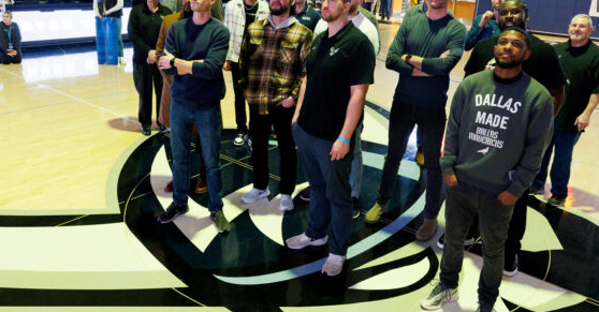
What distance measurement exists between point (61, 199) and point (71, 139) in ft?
5.54

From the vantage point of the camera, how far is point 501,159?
268 centimetres

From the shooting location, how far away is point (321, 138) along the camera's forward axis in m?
3.26

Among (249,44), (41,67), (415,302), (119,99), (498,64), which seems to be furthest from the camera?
(41,67)

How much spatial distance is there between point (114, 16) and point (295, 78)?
7277 mm

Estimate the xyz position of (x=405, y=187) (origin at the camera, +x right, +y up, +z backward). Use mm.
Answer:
(981, -297, -5099)

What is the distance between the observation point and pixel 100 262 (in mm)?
3497

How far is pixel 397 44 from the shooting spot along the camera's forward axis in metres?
3.86

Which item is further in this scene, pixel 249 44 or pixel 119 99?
pixel 119 99

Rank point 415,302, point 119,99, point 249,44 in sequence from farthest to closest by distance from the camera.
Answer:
1. point 119,99
2. point 249,44
3. point 415,302

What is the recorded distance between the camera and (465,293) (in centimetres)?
340

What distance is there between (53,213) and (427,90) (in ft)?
9.75

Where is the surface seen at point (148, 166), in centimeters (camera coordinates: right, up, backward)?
(-148, -11, -521)

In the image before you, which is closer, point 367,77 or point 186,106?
point 367,77

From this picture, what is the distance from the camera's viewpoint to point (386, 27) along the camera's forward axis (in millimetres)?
20362

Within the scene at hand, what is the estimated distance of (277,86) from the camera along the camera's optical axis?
3975 mm

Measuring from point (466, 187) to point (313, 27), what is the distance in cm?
311

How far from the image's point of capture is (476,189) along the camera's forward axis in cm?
281

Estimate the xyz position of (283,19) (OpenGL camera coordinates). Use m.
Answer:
(-0.12, 0.95, -3.82)

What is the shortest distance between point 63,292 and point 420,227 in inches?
99.8

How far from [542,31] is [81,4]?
52.2 ft

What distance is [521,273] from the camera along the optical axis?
3.71m

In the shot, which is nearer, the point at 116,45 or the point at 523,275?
the point at 523,275
